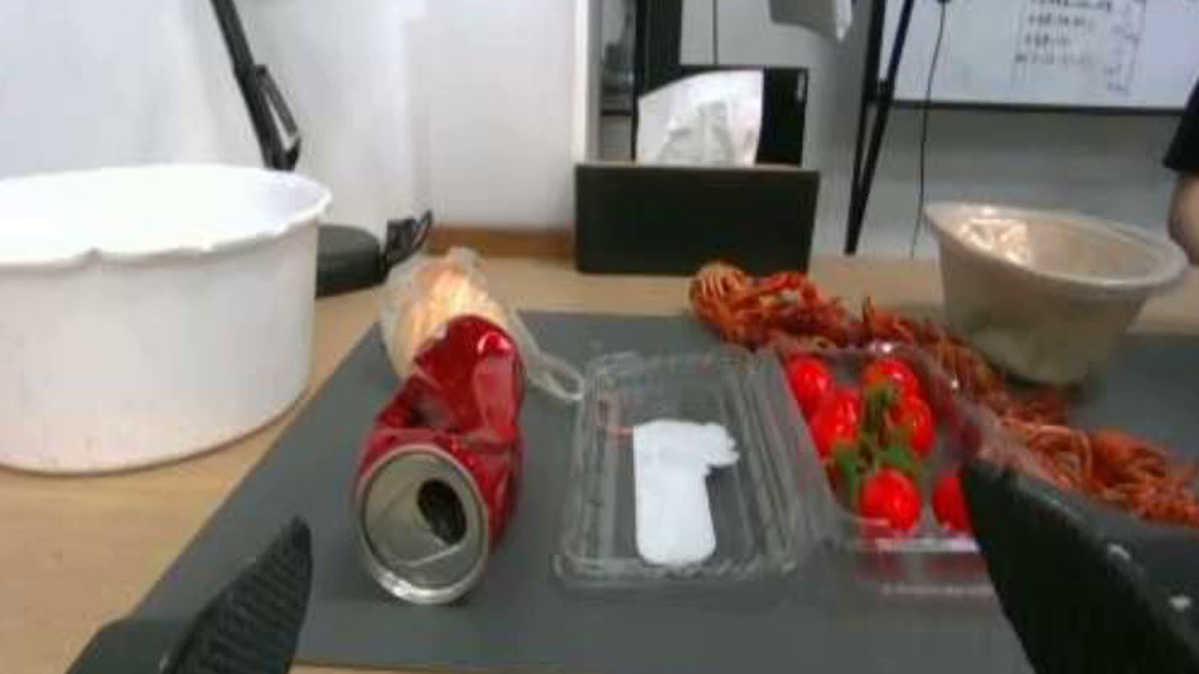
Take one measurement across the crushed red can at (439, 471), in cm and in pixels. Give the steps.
True size ~ 13.2 cm
Endpoints: (391, 594), (498, 326)
Size in pixels = sqrt((498 - 391)**2 + (594 - 326)**2) = 289 px
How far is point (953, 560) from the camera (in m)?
0.312
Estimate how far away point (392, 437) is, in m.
0.300
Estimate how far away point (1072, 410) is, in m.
0.496
